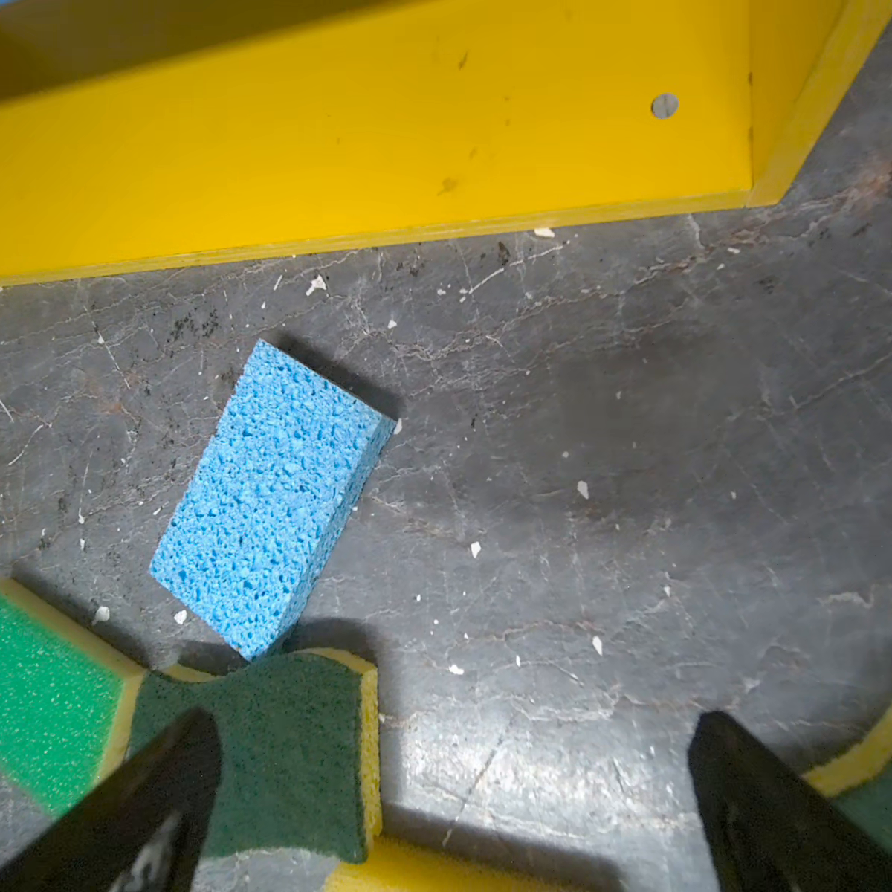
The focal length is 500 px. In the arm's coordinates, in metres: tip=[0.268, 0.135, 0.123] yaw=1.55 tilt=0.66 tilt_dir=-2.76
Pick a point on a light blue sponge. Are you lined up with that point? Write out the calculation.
Light blue sponge: pixel (270, 503)
Going straight down, the gripper lands at: (533, 617)
Error right in the image ~ -0.116 m
Error up in the image ~ 0.044 m
Image right, in the arm's axes = (cos(yaw), sin(yaw)) = (cos(1.55), sin(1.55)) = (0.021, 1.000)
Image up, in the arm's axes = (-sin(yaw), cos(yaw)) = (-1.000, 0.021)
Move = error right * image right + error up * image up = -0.116 * (0.021, 1.000) + 0.044 * (-1.000, 0.021) = (-0.046, -0.115) m
New position = tip + move = (0.268, 0.135) + (-0.046, -0.115) = (0.222, 0.020) m
Distance to move = sqrt((-0.046)**2 + (-0.115)**2) = 0.124 m
Lined up (within 0.02 m)? 0.124 >= 0.02, so no
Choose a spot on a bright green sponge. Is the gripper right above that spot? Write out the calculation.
Bright green sponge: pixel (29, 689)
Going straight down, the gripper lands at: (533, 617)
Error right in the image ~ -0.248 m
Error up in the image ~ -0.041 m
Image right, in the arm's axes = (cos(yaw), sin(yaw)) = (cos(1.55), sin(1.55)) = (0.021, 1.000)
Image up, in the arm's axes = (-sin(yaw), cos(yaw)) = (-1.000, 0.021)
Move = error right * image right + error up * image up = -0.248 * (0.021, 1.000) + (-0.041) * (-1.000, 0.021) = (0.036, -0.249) m
New position = tip + move = (0.268, 0.135) + (0.036, -0.249) = (0.304, -0.114) m
Distance to move = sqrt(0.036**2 + (-0.249)**2) = 0.252 m
Lined up (within 0.02 m)? 0.252 >= 0.02, so no
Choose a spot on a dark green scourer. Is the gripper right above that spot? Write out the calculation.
Dark green scourer: pixel (293, 734)
Going straight down, the gripper lands at: (533, 617)
Error right in the image ~ -0.094 m
Error up in the image ~ -0.044 m
Image right, in the arm's axes = (cos(yaw), sin(yaw)) = (cos(1.55), sin(1.55)) = (0.021, 1.000)
Image up, in the arm's axes = (-sin(yaw), cos(yaw)) = (-1.000, 0.021)
Move = error right * image right + error up * image up = -0.094 * (0.021, 1.000) + (-0.044) * (-1.000, 0.021) = (0.042, -0.095) m
New position = tip + move = (0.268, 0.135) + (0.042, -0.095) = (0.310, 0.040) m
Distance to move = sqrt(0.042**2 + (-0.095)**2) = 0.104 m
Lined up (within 0.02 m)? 0.104 >= 0.02, so no
